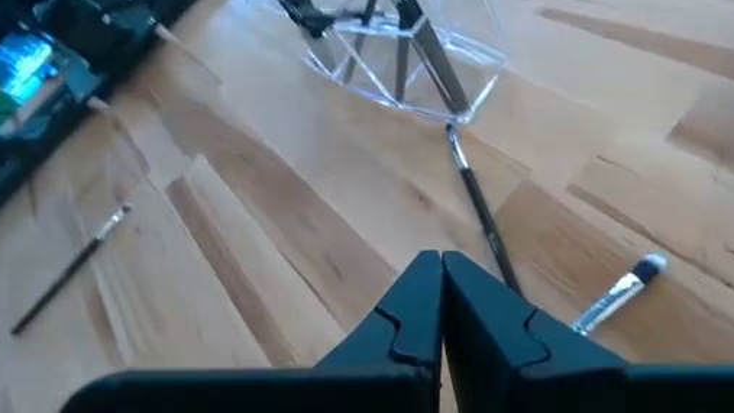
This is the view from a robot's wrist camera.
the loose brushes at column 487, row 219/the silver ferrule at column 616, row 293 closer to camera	the silver ferrule
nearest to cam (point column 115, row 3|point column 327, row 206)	point column 327, row 206
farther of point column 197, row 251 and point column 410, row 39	point column 197, row 251
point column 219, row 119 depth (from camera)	41 centimetres
